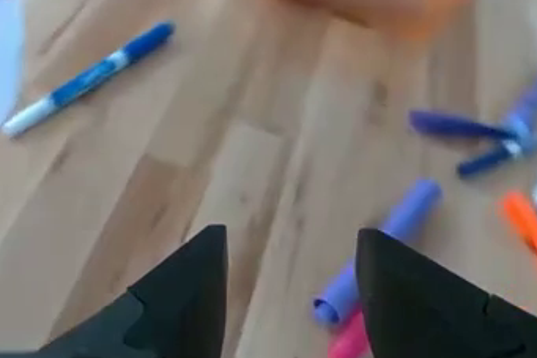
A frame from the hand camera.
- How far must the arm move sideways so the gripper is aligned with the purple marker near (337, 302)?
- right 0.033 metres
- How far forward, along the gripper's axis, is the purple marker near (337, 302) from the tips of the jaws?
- about 0.131 metres
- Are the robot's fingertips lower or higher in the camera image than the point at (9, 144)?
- lower
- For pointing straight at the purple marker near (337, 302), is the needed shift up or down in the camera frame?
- down
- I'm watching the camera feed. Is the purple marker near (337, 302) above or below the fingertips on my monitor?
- below
